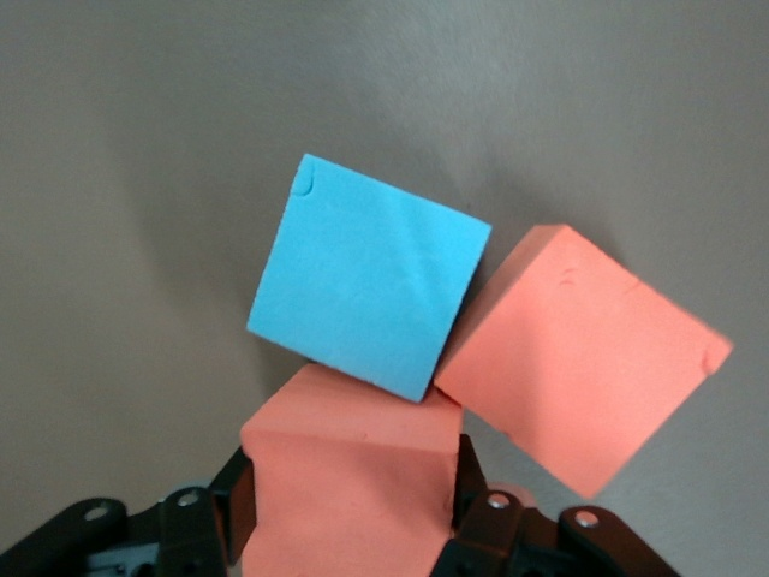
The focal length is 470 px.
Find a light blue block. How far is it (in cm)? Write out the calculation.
Position in the image: (373, 263)
Endpoints: (275, 242), (456, 314)
Span in pixels = √((456 − 275)² + (314 − 242)²) = 195 px
Physical span ≈ 6.0 cm
Depth = focal length × physical span ÷ span in pixels = 470 × 6.0 ÷ 195 = 14.5 cm
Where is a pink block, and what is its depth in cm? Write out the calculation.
Position in the image: (574, 360)
Endpoints: (514, 441), (638, 279)
Span in pixels = √((638 − 514)² + (441 − 279)²) = 204 px
Physical span ≈ 6.0 cm
Depth = focal length × physical span ÷ span in pixels = 470 × 6.0 ÷ 204 = 13.8 cm
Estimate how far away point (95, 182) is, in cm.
21.7
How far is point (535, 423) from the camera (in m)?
0.14
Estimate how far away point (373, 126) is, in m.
0.20
